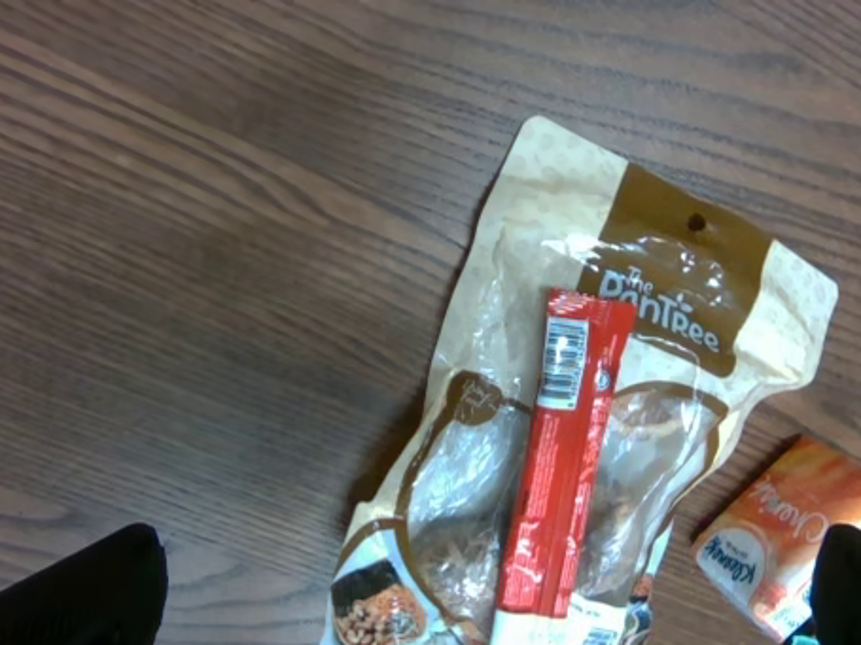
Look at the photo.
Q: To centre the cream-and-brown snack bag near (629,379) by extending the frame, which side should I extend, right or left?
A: right
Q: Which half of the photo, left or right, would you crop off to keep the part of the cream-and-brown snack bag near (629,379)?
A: left
